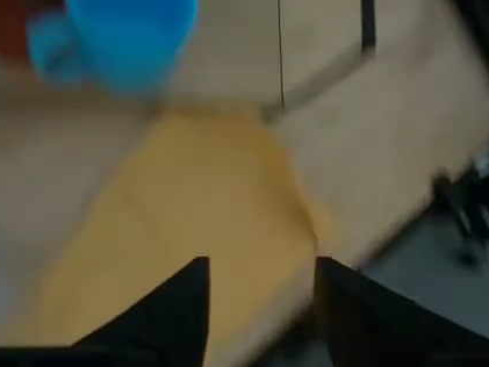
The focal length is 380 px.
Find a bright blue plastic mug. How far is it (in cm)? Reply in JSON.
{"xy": [112, 41], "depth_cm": 24.2}
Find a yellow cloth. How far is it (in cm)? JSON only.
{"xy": [202, 198], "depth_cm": 37.6}
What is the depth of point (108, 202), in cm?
35.0
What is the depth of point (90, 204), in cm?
35.6
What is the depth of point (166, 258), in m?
0.360
